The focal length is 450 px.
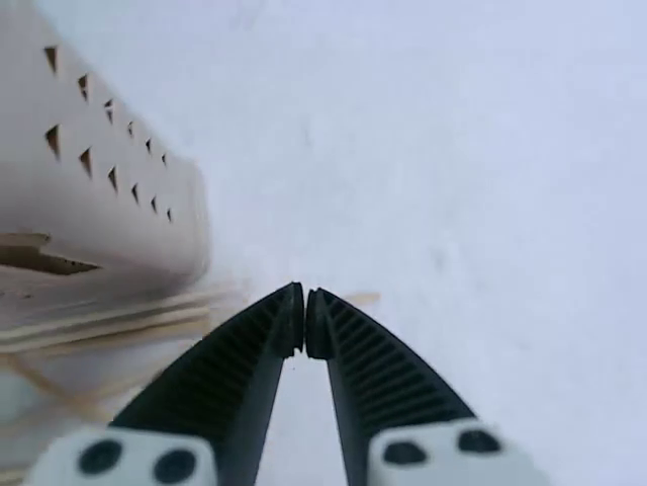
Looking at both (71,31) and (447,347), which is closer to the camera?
(447,347)

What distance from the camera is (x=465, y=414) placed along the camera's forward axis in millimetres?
86

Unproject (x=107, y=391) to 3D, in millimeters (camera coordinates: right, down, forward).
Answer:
(-120, 79, 244)

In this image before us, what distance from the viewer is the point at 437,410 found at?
87mm

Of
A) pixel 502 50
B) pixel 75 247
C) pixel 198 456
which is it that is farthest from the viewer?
pixel 502 50

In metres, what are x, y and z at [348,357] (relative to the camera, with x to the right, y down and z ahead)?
(0.003, 0.026, 0.105)

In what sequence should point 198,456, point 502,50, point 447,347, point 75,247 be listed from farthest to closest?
point 502,50 → point 447,347 → point 75,247 → point 198,456

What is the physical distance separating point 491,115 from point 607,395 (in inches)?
6.29

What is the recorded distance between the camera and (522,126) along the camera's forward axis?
10.31 inches

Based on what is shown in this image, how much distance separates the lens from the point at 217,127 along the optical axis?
0.277 meters

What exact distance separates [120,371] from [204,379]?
17.9 centimetres

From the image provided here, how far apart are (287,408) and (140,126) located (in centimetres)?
15.3

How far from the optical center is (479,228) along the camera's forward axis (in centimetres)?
25.0

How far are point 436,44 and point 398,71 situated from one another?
29 millimetres

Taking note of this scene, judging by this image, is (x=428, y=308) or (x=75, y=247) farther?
(x=428, y=308)

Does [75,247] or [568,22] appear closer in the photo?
[75,247]

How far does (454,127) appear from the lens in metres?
0.265

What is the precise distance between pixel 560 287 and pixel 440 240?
66 millimetres

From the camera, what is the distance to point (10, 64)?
0.375 ft

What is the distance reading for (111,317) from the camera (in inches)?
9.95

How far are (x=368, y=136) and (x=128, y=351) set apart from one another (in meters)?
0.180

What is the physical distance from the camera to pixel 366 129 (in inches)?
10.58

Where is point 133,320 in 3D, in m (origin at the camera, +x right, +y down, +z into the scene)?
(-0.110, 0.042, 0.251)
